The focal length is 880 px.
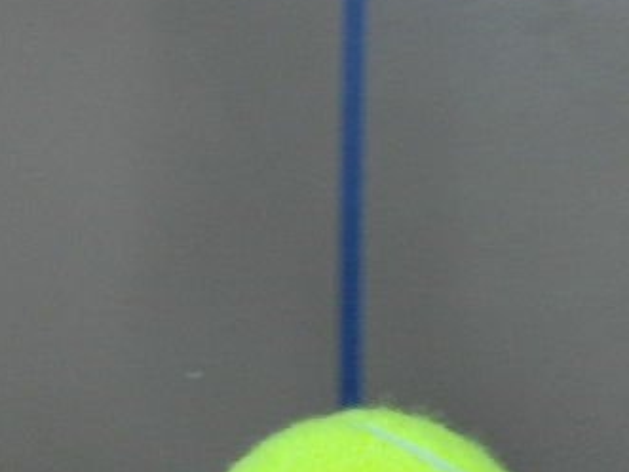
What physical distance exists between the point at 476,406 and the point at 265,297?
10.5cm

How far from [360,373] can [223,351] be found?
64 millimetres

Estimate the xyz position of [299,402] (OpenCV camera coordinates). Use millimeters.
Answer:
(-7, 75, 405)

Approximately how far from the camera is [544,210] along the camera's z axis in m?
0.385

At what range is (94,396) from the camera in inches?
16.65

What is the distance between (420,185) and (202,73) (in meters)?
0.117

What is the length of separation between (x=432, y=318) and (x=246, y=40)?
154mm

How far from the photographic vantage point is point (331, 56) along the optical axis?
0.401 meters

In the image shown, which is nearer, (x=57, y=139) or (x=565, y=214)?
(x=565, y=214)

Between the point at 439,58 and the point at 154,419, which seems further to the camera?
the point at 154,419

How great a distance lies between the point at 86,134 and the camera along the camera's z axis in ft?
1.389

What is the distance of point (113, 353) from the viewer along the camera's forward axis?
1.381 feet

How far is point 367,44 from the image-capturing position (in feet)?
1.306

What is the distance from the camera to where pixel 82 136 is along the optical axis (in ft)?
1.391

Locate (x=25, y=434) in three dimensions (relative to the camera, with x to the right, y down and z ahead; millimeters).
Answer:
(-139, 95, 429)

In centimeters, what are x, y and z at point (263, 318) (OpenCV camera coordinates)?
(-2.4, 3.8, 40.8)

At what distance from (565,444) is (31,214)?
0.268 meters

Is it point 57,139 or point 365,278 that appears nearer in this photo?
point 365,278

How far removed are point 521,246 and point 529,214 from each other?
0.048ft

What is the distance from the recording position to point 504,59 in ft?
1.269

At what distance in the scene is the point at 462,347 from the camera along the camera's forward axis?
0.392m
